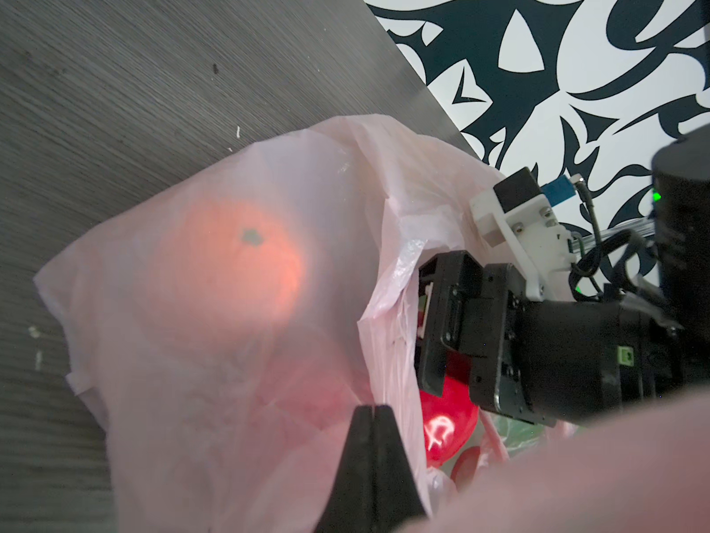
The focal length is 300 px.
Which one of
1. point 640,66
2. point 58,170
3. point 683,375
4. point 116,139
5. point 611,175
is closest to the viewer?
point 683,375

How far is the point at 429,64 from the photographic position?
1.769 feet

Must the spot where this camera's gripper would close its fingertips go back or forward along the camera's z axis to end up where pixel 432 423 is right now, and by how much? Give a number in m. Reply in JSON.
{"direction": "forward", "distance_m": 0.063}

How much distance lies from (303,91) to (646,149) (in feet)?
2.52

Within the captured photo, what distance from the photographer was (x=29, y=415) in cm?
12.5

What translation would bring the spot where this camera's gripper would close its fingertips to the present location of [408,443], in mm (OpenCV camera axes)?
(20, 26, 39)

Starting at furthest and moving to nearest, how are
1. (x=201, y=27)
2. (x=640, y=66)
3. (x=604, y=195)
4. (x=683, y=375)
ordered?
(x=604, y=195)
(x=640, y=66)
(x=201, y=27)
(x=683, y=375)

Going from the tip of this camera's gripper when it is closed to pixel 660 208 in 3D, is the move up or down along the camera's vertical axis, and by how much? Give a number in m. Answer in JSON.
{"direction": "up", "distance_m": 0.068}

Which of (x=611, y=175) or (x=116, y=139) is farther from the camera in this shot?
(x=611, y=175)

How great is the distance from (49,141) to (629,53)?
0.77 m

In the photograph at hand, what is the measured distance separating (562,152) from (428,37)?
1.299ft

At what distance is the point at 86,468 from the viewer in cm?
13.1

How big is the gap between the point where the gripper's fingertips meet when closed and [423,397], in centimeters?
6.9

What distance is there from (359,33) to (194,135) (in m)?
0.32

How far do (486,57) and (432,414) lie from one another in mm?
595

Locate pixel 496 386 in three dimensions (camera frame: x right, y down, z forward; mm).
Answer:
(63, 49, 131)

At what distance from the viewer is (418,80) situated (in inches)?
20.36

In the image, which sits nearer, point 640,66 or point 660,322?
point 660,322

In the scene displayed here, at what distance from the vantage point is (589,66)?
1.664 ft

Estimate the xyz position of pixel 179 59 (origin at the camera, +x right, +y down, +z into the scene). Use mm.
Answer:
(-122, -135, 209)

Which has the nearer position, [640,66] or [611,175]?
[640,66]

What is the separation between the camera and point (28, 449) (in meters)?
0.12

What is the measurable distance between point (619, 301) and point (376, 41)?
46.4cm

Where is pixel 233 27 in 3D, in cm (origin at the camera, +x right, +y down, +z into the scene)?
(-10.3, -19.0, 25.1)

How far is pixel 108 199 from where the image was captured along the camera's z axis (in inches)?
6.29

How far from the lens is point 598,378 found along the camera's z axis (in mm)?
124

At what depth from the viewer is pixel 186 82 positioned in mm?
208
